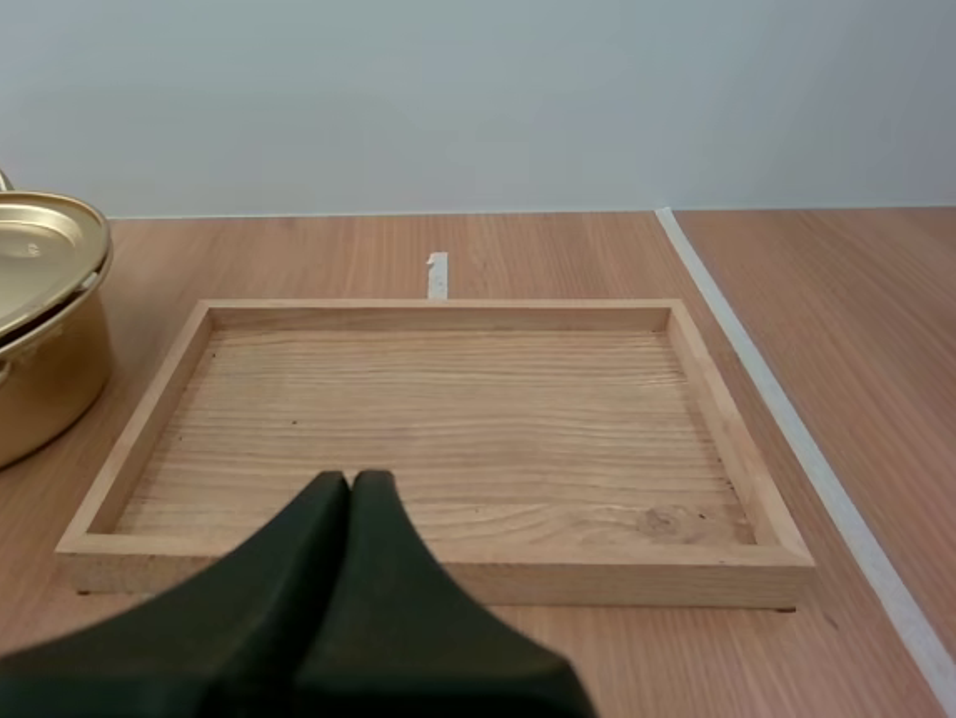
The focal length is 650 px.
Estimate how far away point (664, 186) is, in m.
0.47
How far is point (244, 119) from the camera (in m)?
0.44
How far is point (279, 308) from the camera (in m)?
0.35
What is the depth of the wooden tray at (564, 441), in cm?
26.1
